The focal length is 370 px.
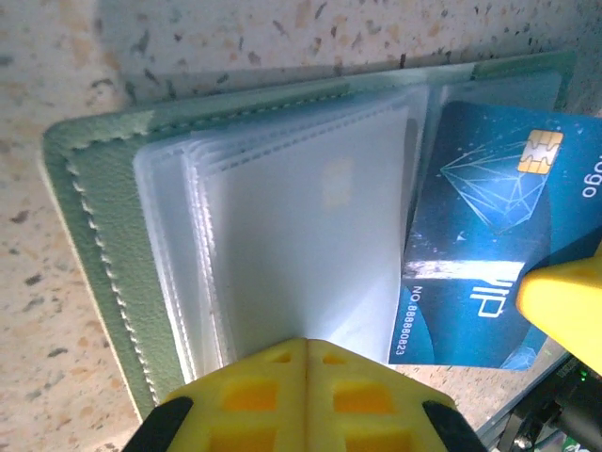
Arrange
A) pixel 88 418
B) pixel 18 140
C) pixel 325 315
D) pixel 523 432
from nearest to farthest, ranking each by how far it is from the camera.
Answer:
pixel 18 140 → pixel 88 418 → pixel 325 315 → pixel 523 432

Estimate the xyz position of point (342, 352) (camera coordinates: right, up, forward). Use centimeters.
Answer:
(0.9, -2.8, 8.1)

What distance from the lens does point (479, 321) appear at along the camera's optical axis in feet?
0.39

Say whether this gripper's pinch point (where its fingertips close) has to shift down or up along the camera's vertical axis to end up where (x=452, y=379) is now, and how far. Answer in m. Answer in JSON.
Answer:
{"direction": "down", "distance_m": 0.049}

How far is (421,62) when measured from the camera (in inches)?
3.65

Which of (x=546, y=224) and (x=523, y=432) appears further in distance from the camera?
(x=523, y=432)

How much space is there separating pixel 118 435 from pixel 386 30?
0.361 feet

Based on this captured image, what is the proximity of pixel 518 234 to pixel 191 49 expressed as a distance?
97 mm

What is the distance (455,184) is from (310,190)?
0.147ft

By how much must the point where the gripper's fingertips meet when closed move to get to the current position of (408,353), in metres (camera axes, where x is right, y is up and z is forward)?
(0.036, -0.010, 0.032)

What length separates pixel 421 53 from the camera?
0.09 metres

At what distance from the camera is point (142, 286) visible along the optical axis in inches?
2.77

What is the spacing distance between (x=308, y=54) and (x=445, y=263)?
0.07 m

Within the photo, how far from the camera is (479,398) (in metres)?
0.24

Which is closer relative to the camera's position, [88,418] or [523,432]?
[88,418]

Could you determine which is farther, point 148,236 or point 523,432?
point 523,432

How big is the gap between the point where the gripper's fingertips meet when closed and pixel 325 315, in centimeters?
1.2

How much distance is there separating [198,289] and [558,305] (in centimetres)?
9.9

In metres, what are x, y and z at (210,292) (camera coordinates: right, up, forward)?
(-0.019, -0.014, 0.076)

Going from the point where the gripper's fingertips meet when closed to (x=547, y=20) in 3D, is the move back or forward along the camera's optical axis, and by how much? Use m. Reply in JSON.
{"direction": "forward", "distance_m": 0.025}

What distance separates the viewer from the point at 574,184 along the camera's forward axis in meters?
0.10

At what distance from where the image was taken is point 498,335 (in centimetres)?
12.1

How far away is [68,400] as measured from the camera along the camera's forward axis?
72 millimetres

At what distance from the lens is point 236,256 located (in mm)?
76

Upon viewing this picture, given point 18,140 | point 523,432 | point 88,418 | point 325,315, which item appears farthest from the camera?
point 523,432

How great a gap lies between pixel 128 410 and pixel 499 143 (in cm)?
11.1

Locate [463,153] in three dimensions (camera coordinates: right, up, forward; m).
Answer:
(0.043, 0.019, 0.097)
